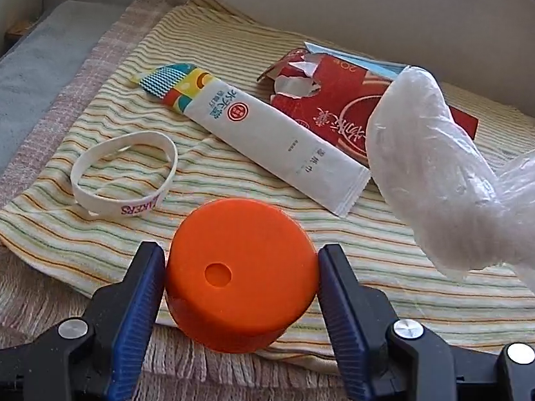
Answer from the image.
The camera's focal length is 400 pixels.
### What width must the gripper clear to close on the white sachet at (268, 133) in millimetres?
39

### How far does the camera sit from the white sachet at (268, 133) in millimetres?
265

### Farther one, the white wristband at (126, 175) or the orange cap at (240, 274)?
white wristband

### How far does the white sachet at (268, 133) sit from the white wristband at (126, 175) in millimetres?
97

